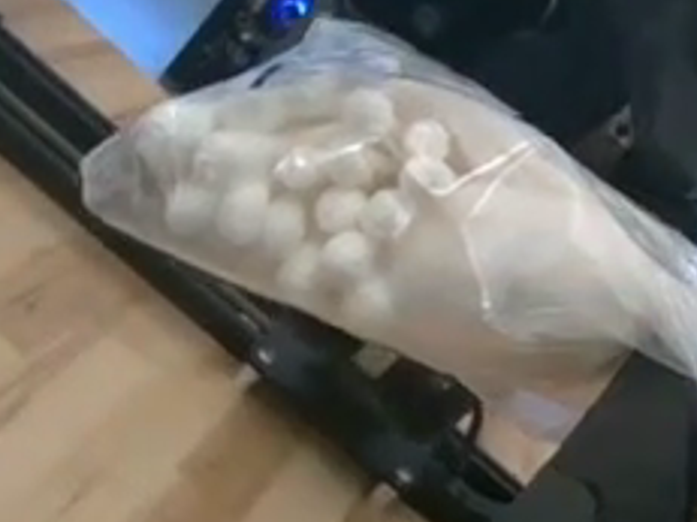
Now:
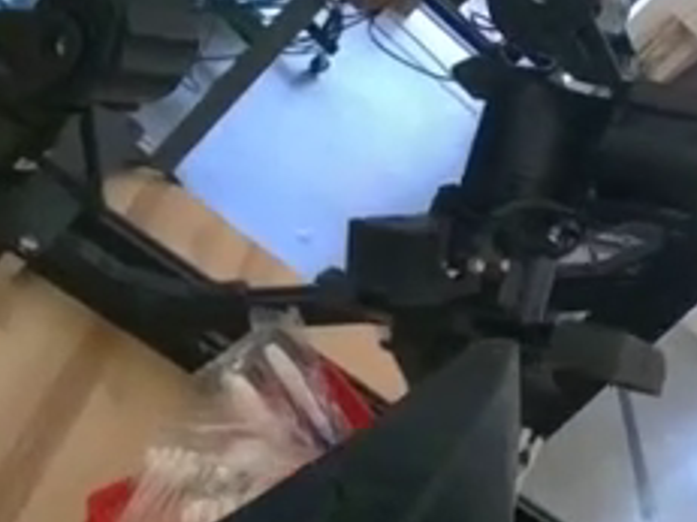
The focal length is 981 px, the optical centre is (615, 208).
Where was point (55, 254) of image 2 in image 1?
[424, 487]
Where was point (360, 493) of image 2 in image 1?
on the gripper
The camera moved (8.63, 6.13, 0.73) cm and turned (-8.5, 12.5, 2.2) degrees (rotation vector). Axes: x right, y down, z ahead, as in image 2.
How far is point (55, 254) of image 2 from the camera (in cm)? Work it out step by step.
Match in image 1: (424, 487)
Lens distortion: small
Corrected for the turn = (424, 487) rotated by (8.5, -12.5, -2.2) degrees = (207, 359)
Disparity in x = 207 - 55 = 152 px
Pixels from centre = 207 - 615 = -408 px
Depth = (focal length · move right - pixels from centre · move ahead) / disparity = (981 · 8.63 - (-408) · 0.73) / 152 = (8466.03 - (-297.84)) / 152 = 8763.87 / 152 = 57.7 cm
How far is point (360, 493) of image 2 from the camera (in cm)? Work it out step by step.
Match in image 1: it moves with the camera, so can't triangulate
Estimated depth ≈ 6.8 cm
